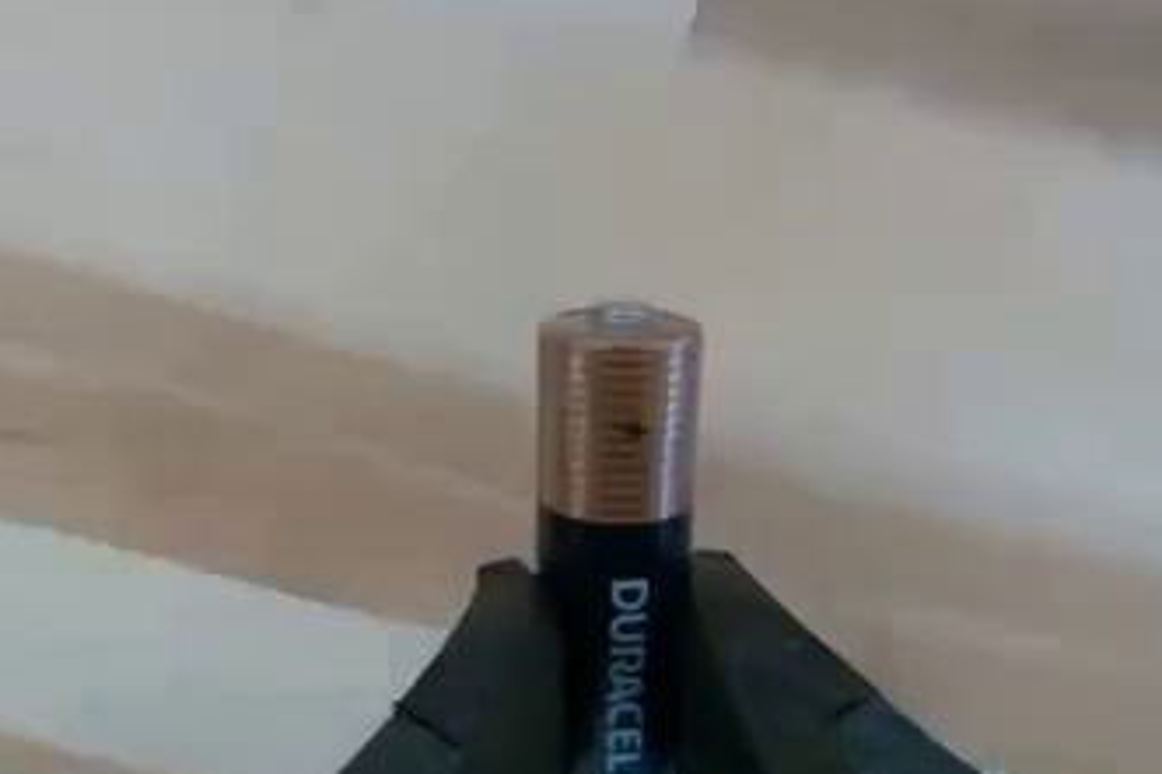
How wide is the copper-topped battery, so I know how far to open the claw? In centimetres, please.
around 1.3 centimeters
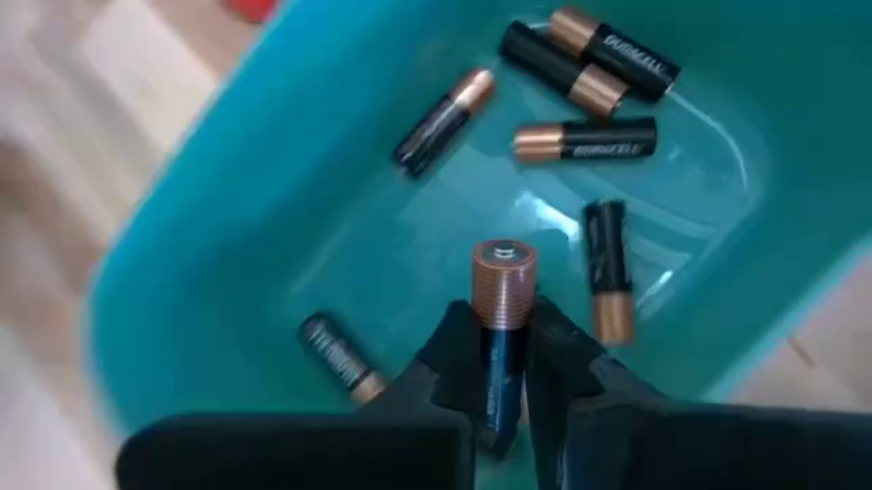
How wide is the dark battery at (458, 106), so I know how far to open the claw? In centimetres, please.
around 1.3 centimeters
